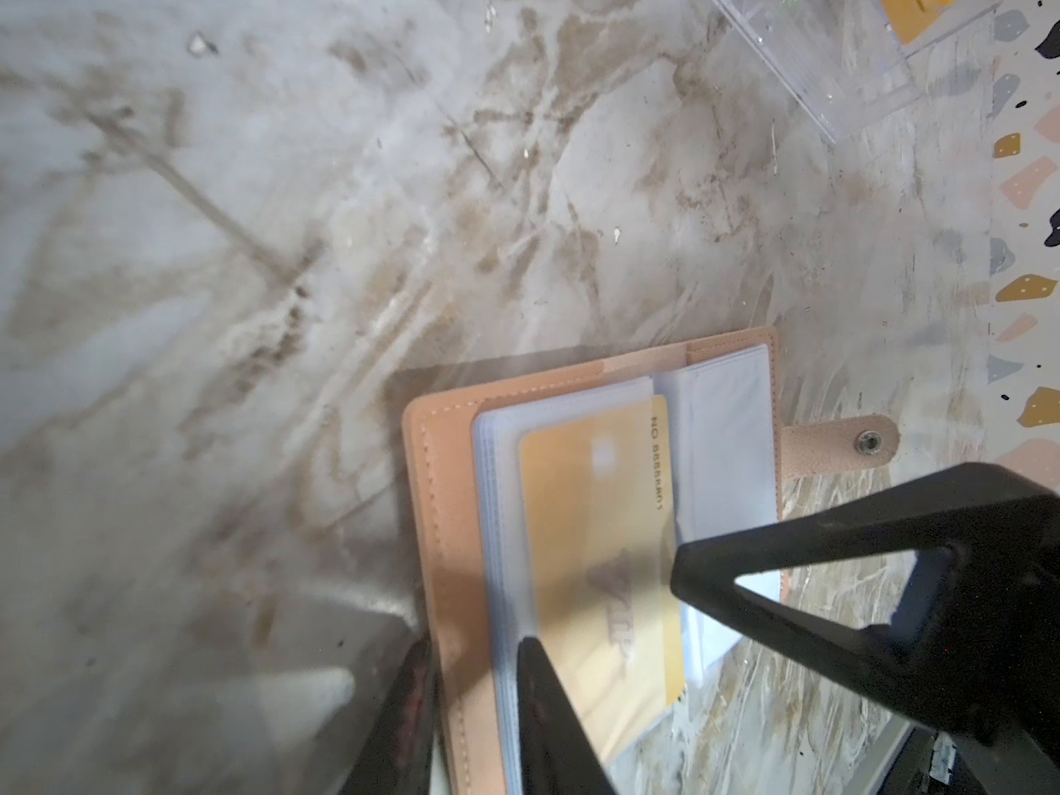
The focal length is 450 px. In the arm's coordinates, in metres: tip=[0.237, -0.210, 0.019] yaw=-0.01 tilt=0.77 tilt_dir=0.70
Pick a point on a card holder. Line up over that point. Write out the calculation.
Card holder: at (437, 476)
Spot straight below the gripper: (473, 662)
Error right in the picture ~ -0.008 m
Error up in the picture ~ 0.037 m
Picture right, in the arm's axes = (cos(yaw), sin(yaw)) = (cos(-0.01), sin(-0.01)) = (1.000, -0.010)
Picture up, in the arm's axes = (-sin(yaw), cos(yaw)) = (0.010, 1.000)
Move = error right * picture right + error up * picture up = -0.008 * (1.000, -0.010) + 0.037 * (0.010, 1.000) = (-0.008, 0.037) m
Goal = tip + move = (0.237, -0.210) + (-0.008, 0.037) = (0.229, -0.173) m
Length of the move = sqrt((-0.008)**2 + 0.037**2) = 0.038 m
Lined up already (within 0.02 m)? 0.038 >= 0.02, so no
